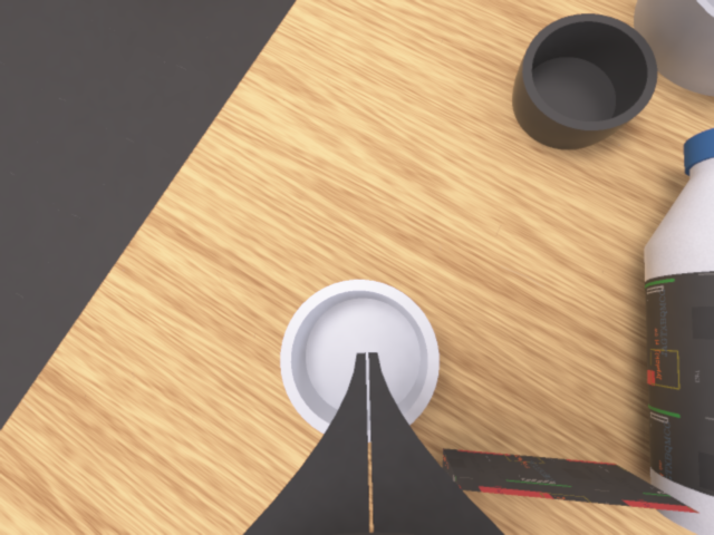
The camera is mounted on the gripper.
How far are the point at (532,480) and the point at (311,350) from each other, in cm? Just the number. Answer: 11
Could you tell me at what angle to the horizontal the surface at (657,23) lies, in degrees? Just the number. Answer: 79
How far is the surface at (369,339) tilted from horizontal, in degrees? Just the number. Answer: 0
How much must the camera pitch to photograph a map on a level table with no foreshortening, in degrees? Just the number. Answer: 10
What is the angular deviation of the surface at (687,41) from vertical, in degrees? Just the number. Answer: 11
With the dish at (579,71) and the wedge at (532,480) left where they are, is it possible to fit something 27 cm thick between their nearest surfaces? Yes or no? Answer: no
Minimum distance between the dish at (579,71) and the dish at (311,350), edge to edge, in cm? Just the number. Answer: 11
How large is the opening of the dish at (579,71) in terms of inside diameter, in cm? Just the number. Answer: 5
